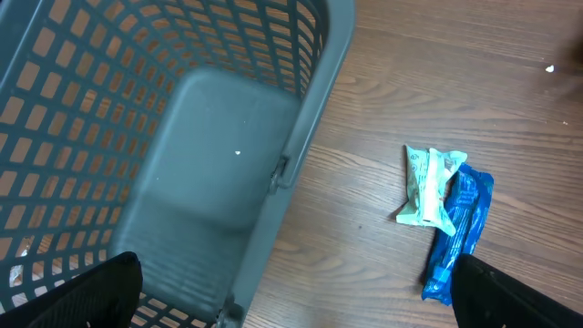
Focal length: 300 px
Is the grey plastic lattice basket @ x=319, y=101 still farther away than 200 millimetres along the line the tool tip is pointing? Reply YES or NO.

NO

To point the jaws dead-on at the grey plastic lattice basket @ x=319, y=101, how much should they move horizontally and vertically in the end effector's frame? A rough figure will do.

The move is 18 millimetres to the right and 24 millimetres up.

